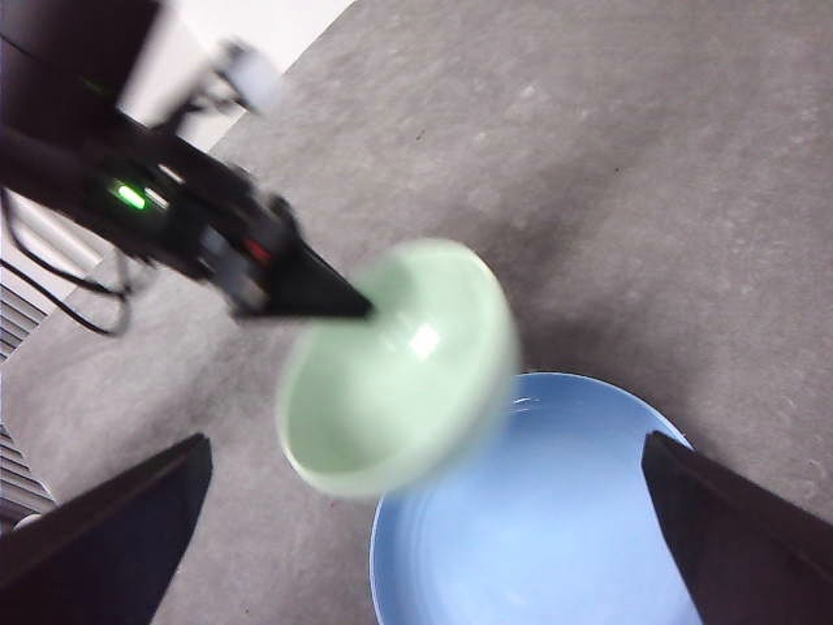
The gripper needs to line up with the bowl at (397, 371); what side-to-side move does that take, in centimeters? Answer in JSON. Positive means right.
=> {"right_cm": -1.8}
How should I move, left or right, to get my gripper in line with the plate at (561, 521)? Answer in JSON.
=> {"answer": "right"}
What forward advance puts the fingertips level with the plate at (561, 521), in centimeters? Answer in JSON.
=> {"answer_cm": 17.4}
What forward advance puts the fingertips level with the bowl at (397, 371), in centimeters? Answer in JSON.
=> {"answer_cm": 21.2}
